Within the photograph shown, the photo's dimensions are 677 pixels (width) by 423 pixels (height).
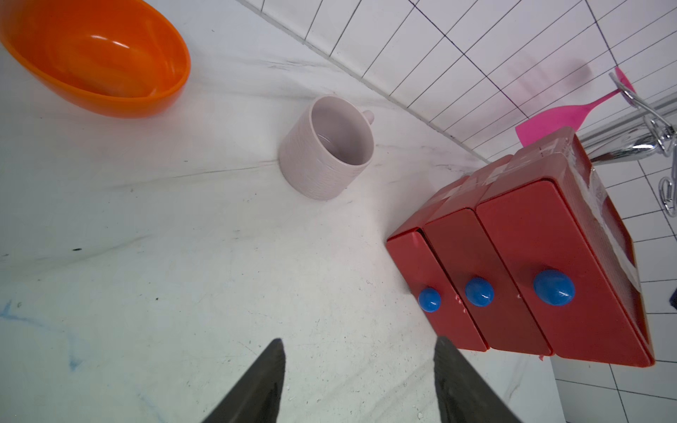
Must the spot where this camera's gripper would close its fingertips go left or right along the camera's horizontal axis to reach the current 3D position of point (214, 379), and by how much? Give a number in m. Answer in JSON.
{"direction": "left", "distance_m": 0.120}

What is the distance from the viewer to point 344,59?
18.81 inches

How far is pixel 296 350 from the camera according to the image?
256 mm

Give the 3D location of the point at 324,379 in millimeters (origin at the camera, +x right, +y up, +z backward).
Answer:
(-27, -174, -264)

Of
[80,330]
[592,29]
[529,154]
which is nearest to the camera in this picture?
[80,330]

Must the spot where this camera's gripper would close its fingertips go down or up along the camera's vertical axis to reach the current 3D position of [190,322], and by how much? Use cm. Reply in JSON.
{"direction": "down", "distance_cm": 4.3}

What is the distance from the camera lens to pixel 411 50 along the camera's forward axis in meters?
0.453

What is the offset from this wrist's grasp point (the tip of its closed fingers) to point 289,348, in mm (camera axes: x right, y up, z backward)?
(-63, -86, -157)

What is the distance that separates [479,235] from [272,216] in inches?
9.38

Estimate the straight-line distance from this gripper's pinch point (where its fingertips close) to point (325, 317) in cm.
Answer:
20.5

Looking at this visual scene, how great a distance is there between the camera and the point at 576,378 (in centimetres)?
54.1

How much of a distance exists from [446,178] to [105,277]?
566 mm

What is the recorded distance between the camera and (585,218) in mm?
224

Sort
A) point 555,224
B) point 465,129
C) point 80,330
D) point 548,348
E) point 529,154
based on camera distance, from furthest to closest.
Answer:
1. point 465,129
2. point 529,154
3. point 548,348
4. point 555,224
5. point 80,330

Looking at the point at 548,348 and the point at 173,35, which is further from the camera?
the point at 548,348

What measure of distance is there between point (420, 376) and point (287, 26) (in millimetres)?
579

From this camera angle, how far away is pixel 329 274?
0.307m

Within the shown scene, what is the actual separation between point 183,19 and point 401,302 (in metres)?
0.464

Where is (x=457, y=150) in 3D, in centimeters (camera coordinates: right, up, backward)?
(28.6, 15.2, -62.4)

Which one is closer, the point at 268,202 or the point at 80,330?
the point at 80,330

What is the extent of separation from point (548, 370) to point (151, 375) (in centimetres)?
76.5

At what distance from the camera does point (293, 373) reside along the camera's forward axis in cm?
24.8

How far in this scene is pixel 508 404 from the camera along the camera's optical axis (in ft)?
1.435

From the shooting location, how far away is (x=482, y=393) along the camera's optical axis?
0.066 metres

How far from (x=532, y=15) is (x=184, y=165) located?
0.567 meters

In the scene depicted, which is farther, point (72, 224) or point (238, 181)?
point (238, 181)

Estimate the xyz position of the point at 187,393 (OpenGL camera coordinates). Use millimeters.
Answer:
(-135, -142, -198)
